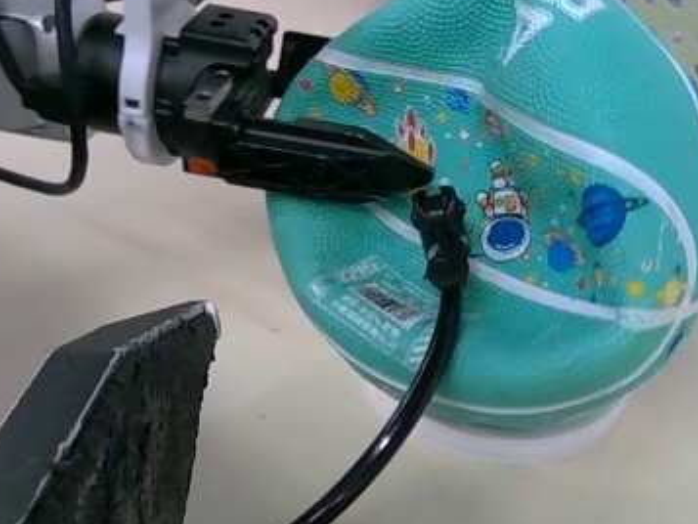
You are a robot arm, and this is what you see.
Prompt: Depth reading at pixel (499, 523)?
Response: 26.3 cm.

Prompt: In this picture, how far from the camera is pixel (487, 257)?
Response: 25.1 cm.

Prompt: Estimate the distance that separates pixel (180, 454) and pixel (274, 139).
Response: 19.4 cm.

